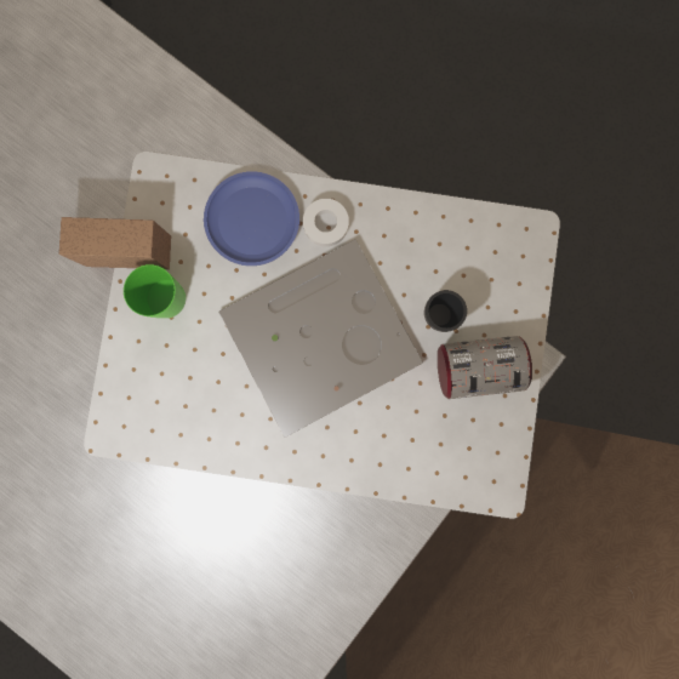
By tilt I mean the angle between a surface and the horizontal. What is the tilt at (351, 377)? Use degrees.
0
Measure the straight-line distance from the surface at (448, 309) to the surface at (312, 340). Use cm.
19
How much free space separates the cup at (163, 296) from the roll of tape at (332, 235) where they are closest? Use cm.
19
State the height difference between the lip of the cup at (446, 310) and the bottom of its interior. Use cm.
5
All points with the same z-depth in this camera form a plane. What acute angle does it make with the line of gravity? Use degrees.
86
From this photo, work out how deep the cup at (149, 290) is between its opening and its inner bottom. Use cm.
8
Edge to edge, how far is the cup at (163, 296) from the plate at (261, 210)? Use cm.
7
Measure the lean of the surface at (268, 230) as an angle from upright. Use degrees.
90
